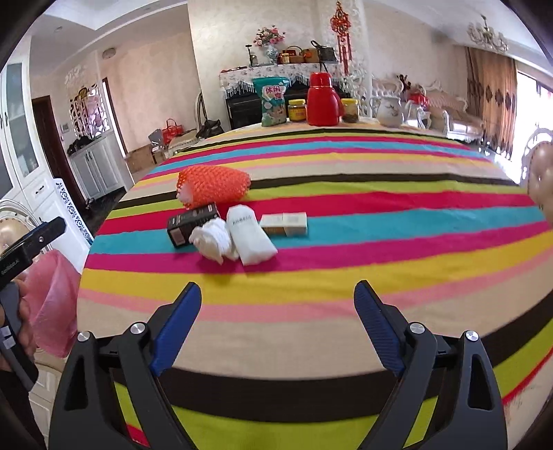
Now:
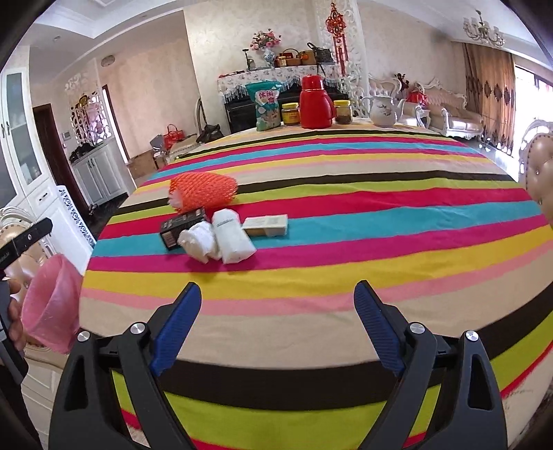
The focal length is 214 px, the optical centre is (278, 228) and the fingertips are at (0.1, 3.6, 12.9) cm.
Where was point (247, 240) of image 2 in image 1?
[267, 240]
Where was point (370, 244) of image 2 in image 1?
[390, 246]
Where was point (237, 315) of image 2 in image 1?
[259, 322]
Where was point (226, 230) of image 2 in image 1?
[244, 228]
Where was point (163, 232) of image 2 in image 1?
[171, 228]
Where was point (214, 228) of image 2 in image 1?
[229, 225]
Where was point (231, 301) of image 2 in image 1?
[251, 306]
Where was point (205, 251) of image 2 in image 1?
[221, 251]
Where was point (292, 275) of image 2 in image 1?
[314, 278]
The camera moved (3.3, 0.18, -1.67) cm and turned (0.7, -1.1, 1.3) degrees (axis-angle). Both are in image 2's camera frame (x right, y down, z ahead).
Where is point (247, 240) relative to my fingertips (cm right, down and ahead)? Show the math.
Match in image 1: (267, 240)
Lens distortion: small
Without the rotation = (267, 240) rotated by (-0.7, 1.1, -1.3) degrees = (271, 243)
Disparity in x = 271 - 247 = 24 px
Pixels from centre = 271 - 278 = -7 px
Depth = (focal length * move right - pixels from centre * move ahead) / disparity = (214 * 3.3 - (-7) * (-1.67)) / 24 = (706.2 - 11.69) / 24 = 694.51 / 24 = 28.9 cm
Right of the camera = (x - centre x) * depth / focal length = (247 - 278) * 28.9 / 214 = -4.2 cm
Down from the camera = (y - centre y) * depth / focal length = (240 - 228) * 28.9 / 214 = 1.6 cm
From the fingertips = (right, down, depth) - fingertips = (-4.2, 1.6, 28.9) - (0.1, 3.6, 12.9) = (-4.3, -2.0, 16.0) cm
Would the fingertips close on that exact spot? no
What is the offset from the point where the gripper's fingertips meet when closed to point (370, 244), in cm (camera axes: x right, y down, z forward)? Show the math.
Match in image 1: (390, 246)
Lens distortion: too large to triangulate
Estimated depth: about 27.3 cm
Right of the camera: about 12.7 cm
Down from the camera: about 2.2 cm
From the fingertips = (right, down, depth) - fingertips = (12.7, 2.2, 27.3) - (0.1, 3.6, 12.9) = (12.6, -1.4, 14.4) cm
Would the fingertips close on that exact spot? no
